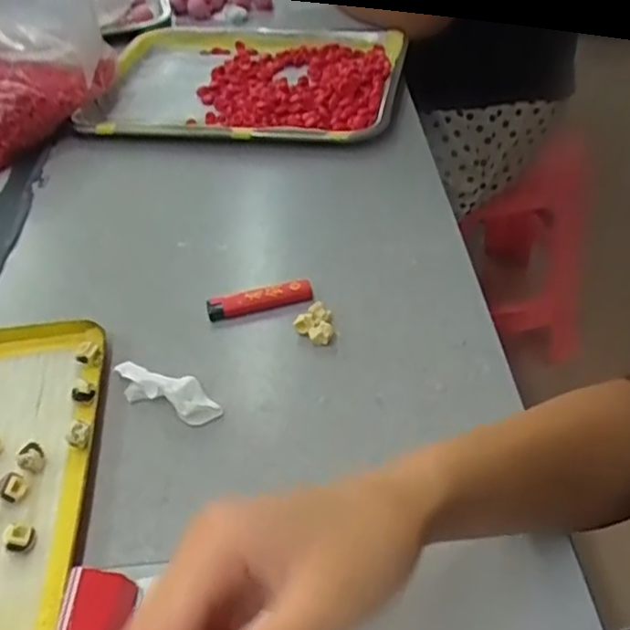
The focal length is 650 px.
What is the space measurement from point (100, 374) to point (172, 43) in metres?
0.506

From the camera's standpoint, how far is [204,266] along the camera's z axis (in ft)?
1.769

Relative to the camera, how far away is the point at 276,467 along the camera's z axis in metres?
0.396

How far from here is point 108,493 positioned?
38.4 centimetres

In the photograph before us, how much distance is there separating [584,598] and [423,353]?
7.00 inches

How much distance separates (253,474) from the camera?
394 mm

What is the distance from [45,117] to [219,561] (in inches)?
22.29

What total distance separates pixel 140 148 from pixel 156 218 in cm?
10.9

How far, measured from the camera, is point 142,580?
34.5 cm

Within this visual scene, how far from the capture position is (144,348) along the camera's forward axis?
46.6 centimetres

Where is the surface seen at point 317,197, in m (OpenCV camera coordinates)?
(0.002, -0.105, 0.581)

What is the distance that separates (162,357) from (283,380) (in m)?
0.088

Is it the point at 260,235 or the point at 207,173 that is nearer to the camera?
the point at 260,235

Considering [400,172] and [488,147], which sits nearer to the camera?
[400,172]

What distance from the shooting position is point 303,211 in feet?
1.868

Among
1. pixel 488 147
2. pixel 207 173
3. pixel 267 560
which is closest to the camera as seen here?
pixel 267 560

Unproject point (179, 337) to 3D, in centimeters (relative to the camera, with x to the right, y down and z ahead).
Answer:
(-9.8, 1.6, 46.9)

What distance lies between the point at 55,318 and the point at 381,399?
0.843 feet

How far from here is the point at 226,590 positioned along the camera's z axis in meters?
0.210

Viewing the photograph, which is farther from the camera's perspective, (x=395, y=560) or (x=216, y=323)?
(x=216, y=323)

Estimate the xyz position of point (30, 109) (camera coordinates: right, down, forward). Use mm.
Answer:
(-278, -201, 633)

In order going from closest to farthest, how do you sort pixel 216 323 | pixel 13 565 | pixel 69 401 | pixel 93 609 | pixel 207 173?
pixel 93 609 → pixel 13 565 → pixel 69 401 → pixel 216 323 → pixel 207 173

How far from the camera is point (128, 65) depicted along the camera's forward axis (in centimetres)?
73.2
